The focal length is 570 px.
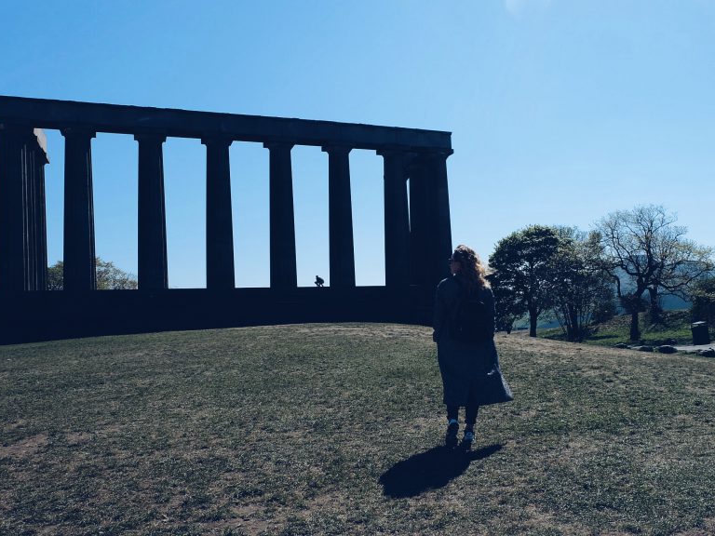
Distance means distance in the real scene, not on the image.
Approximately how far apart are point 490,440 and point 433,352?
8176 mm

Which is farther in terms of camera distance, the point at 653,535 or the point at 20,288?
the point at 20,288

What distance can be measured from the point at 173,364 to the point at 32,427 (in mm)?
5900

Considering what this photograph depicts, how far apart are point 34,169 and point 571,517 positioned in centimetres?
4014

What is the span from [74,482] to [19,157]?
3185 cm

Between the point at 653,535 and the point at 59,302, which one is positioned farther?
the point at 59,302

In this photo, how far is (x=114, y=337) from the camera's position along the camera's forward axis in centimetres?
2387

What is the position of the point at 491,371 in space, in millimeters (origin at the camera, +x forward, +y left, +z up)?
(7795, -1869, -1449)

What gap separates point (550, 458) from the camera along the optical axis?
280 inches

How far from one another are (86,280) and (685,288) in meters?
49.6

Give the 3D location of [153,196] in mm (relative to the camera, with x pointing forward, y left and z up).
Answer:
(35022, 12243, 4288)

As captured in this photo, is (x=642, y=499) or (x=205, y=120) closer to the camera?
(x=642, y=499)

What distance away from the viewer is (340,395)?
11.2 metres

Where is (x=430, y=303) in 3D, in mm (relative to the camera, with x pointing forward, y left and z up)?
(38096, -4983, -2430)

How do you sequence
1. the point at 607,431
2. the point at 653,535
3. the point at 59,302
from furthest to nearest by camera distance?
the point at 59,302 → the point at 607,431 → the point at 653,535

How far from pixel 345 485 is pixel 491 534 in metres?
2.02

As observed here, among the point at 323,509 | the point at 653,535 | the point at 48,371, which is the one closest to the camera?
the point at 653,535

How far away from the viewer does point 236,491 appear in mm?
6678

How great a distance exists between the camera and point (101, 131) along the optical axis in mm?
35361

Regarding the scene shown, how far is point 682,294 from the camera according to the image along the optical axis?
5078 cm

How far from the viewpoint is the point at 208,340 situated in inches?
816

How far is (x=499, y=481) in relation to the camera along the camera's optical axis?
643 cm

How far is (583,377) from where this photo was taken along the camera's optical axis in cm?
1181
